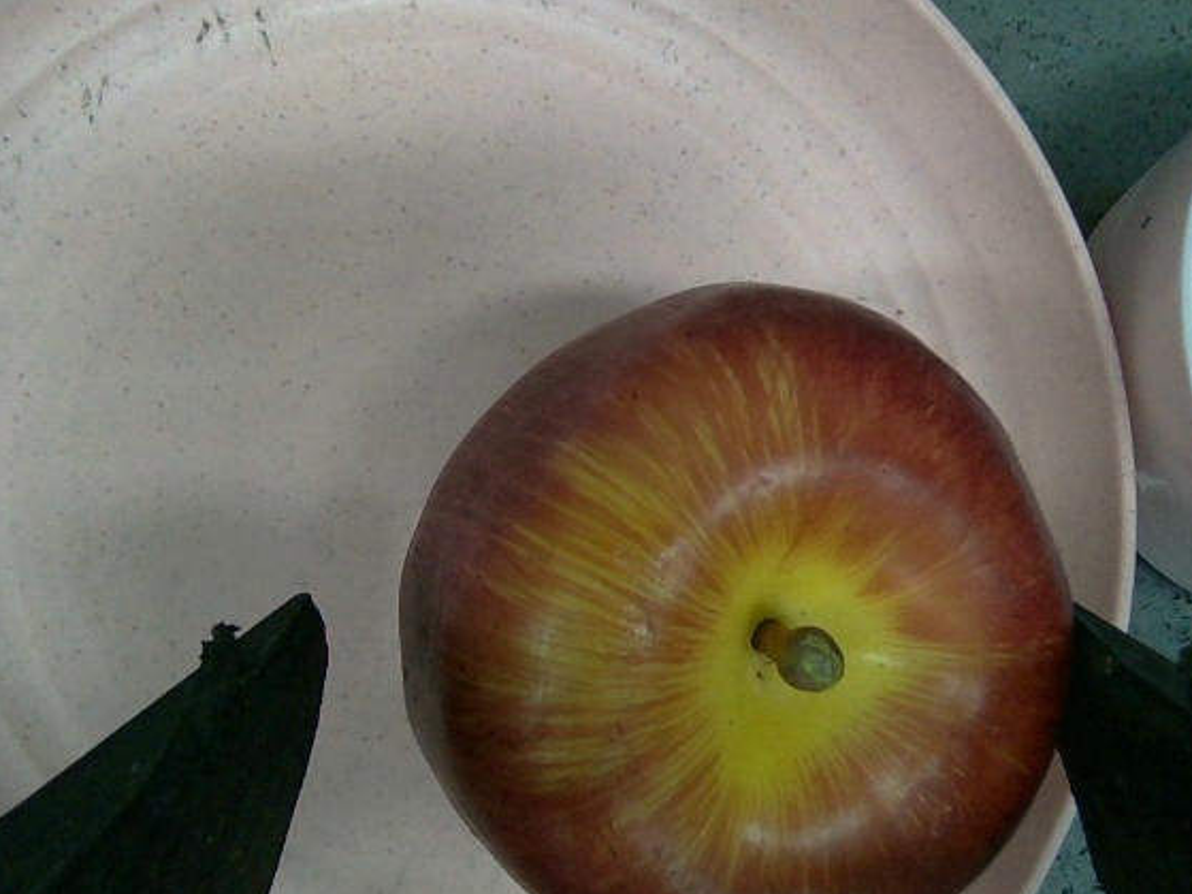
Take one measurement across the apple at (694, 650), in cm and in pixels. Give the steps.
Physical span: about 7.0 cm
Edges: (431, 767), (1035, 501)
Span in the image = sqrt((1035 - 431)^2 + (767 - 501)^2) = 660 px
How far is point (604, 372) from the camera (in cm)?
8.9
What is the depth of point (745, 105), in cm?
16.1
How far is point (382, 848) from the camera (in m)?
0.14
